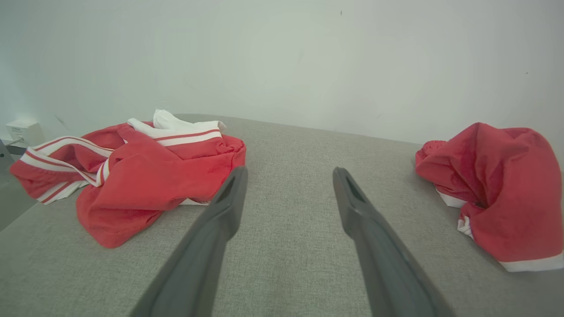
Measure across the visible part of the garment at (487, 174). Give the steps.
Real size: about 14.9 cm
Endpoints: (486, 124), (491, 256)
Size in the image = sqrt((491 - 486)^2 + (256 - 124)^2) = 132 px
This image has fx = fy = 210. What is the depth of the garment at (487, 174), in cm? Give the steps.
Depth = focal length * real size / size in the image = 210 * 14.9 / 132 = 23.7 cm
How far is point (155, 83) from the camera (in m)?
0.611
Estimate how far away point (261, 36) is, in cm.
54.0
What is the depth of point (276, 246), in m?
0.218
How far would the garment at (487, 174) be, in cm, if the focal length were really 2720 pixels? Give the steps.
Depth = focal length * real size / size in the image = 2720 * 14.9 / 132 = 307.0 cm
